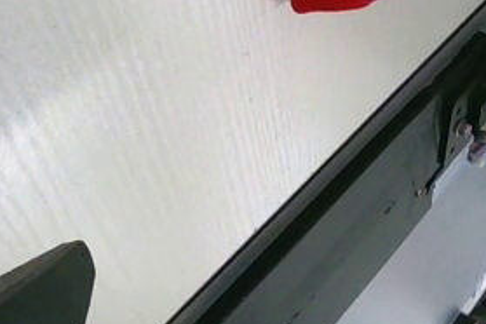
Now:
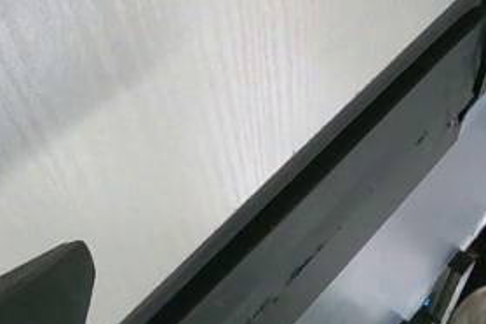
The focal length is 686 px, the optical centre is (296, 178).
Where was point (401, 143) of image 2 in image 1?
[368, 214]
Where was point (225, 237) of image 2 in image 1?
[196, 308]
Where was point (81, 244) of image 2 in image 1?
on the gripper
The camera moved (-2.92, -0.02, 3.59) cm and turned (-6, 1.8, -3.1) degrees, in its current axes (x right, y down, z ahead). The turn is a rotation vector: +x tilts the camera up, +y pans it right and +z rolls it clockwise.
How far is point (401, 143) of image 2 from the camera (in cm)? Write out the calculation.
Same point in image 1: (368, 214)
Lens distortion: small
With the camera's turn undone = (368, 214) rotated by (6, -1.8, 3.1) degrees = (346, 145)
Disparity in x = 346 - 401 = -55 px
Pixels from centre = 346 - 296 = 50 px
Depth = (focal length × move right - pixels from centre × move ahead) / disparity = (686 × (-2.92) - 50 × 3.59) / (-55) = (-2003.12 - 179.5) / (-55) = -2182.62 / (-55) = 39.7 cm
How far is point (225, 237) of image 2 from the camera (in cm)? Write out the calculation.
Same point in image 1: (196, 308)
Lens distortion: small
With the camera's turn undone = (196, 308) rotated by (6, -1.8, 3.1) degrees = (170, 229)
Disparity in x = 170 - 225 = -55 px
Pixels from centre = 170 - 296 = -126 px
Depth = (focal length × move right - pixels from centre × move ahead) / disparity = (686 × (-2.92) - (-126) × 3.59) / (-55) = (-2003.12 - (-452.34)) / (-55) = -1550.78 / (-55) = 28.2 cm
